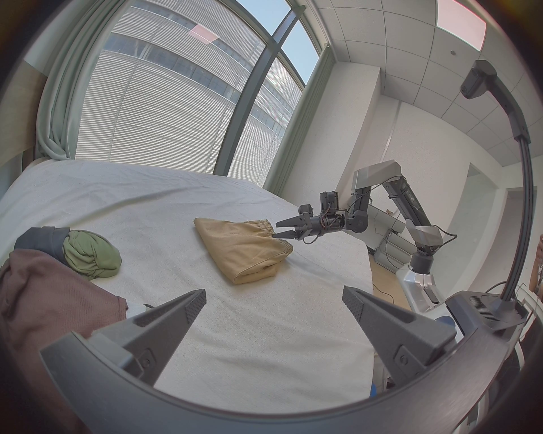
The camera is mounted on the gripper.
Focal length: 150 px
The distance between the lens and the point at [389, 141] is 2.004 m.
The real-world distance between the point at [275, 99] and the point at [313, 325] is approximately 2.121 m.
The point at [325, 300] lies at roughly 0.348 m from the camera.
From the point at [299, 293] to the point at [379, 282] it is 1.865 m.
From the look of it, the point at [379, 282] is 1.509 m from the camera.
When the point at [275, 99] and the point at [299, 293] are compared by camera distance, the farther is the point at [275, 99].
Checking the point at [198, 237] against the point at [313, 325], the one with less depth is the point at [313, 325].
